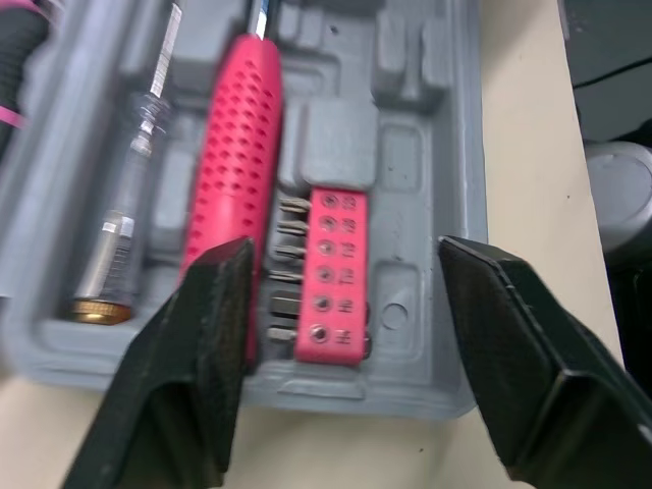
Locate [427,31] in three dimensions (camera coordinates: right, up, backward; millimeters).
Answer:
(37, 77, -144)

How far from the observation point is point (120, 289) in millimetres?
108

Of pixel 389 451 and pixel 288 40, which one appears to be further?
pixel 288 40

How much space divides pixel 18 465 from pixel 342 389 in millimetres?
92

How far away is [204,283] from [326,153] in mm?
59

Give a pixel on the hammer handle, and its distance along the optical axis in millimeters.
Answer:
[235, 172], 114 millimeters

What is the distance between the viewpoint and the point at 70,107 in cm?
11.7

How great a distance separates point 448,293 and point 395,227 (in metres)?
0.027

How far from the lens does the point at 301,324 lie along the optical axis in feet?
0.320

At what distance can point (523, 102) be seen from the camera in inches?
5.97

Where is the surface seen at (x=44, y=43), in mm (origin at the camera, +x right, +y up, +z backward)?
(-89, 63, -126)

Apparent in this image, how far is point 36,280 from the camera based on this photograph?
0.100 meters

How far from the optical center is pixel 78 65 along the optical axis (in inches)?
4.79

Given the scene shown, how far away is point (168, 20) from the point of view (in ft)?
0.440

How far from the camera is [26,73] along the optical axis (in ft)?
0.389

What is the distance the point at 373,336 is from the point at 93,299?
0.249 ft

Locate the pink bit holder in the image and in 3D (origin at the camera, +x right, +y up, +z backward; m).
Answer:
(332, 275), at (0.002, -0.008, -0.103)

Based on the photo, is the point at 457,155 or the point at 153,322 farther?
the point at 457,155

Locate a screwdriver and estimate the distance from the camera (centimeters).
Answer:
(133, 219), 11.4 centimeters

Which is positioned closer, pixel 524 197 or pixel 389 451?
pixel 389 451
